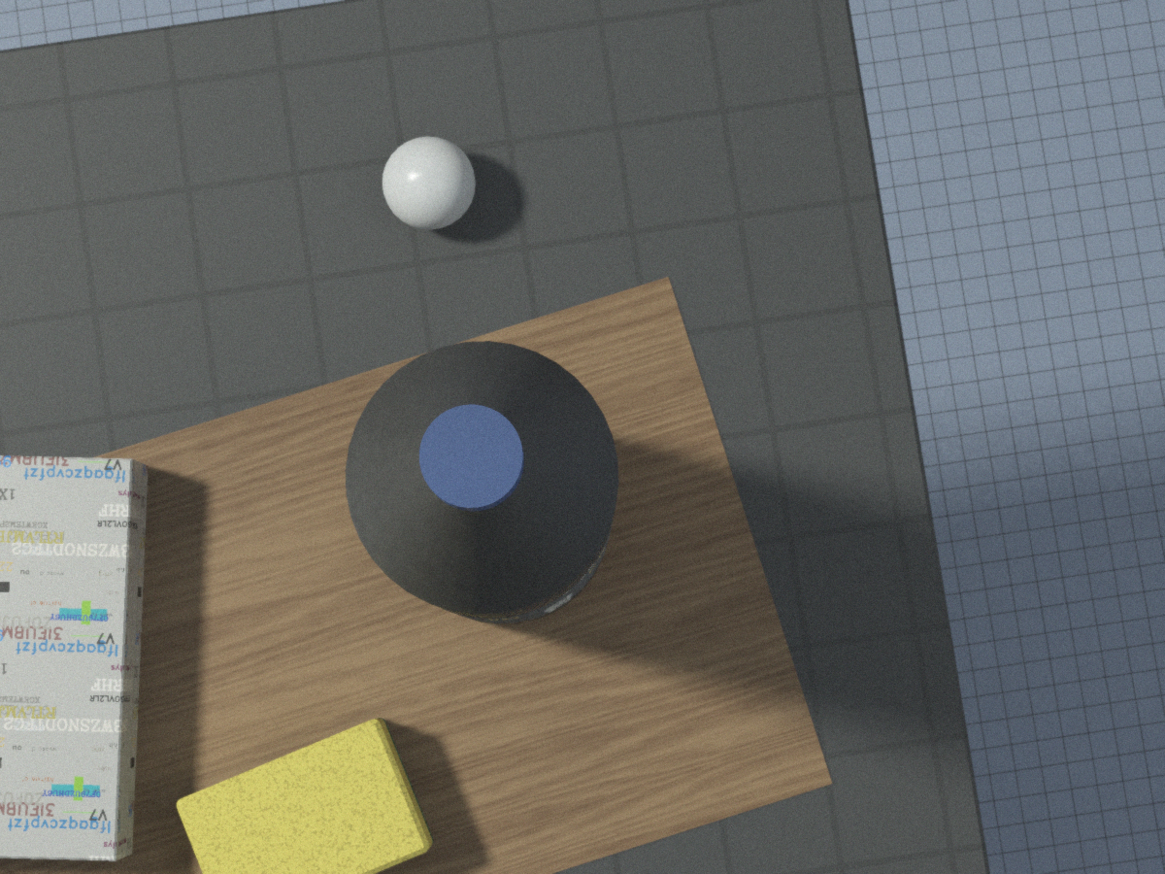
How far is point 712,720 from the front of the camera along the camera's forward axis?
100.4 cm

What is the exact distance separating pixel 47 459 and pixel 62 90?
0.164 m

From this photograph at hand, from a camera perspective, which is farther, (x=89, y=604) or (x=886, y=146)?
(x=886, y=146)

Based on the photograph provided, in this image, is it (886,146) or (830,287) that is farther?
(886,146)

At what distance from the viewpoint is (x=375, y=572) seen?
1010 mm

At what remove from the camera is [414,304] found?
40.20 inches

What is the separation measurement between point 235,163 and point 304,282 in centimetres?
5.9

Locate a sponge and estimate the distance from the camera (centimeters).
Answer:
(312, 811), 96.9 centimeters

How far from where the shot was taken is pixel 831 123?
1.028m

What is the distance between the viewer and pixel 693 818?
3.283ft

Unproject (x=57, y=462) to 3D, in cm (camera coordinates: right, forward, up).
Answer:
(-21.1, 97.8, -1.0)

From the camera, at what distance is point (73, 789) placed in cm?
96.6

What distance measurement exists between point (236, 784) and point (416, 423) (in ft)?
0.928

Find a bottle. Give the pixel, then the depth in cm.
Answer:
(484,482), 70.2 cm

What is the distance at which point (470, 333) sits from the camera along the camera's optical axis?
40.15 inches

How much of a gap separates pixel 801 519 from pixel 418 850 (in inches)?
8.21

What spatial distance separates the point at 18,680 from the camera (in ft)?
3.181

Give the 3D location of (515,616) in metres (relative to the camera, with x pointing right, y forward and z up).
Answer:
(-0.024, 0.860, -0.063)
